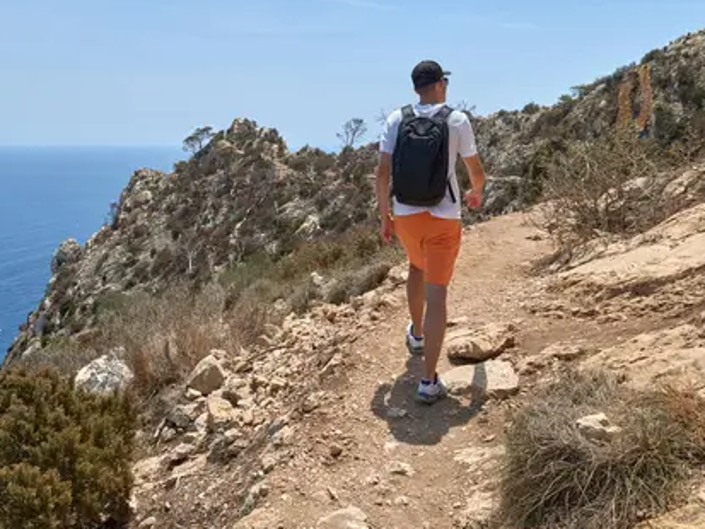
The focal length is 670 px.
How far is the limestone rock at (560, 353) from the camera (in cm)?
436.7
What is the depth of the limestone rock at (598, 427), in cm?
278.4
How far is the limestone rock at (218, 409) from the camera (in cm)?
485.5
